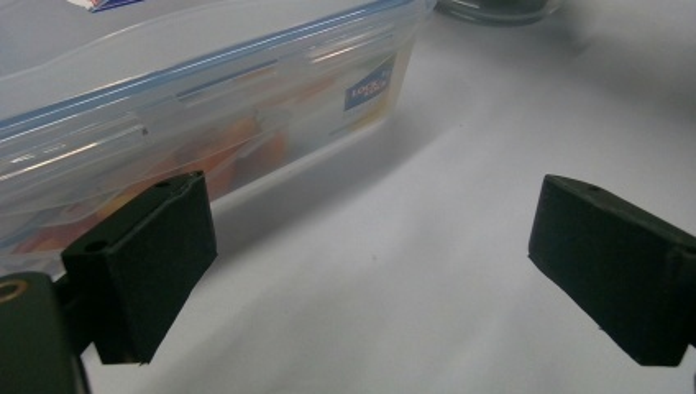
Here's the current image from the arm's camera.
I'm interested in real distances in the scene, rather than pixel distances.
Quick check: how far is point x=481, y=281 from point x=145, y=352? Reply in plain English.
Roughly 0.11m.

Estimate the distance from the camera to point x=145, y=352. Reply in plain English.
That's 0.06m.

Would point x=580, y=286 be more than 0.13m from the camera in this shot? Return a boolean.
false

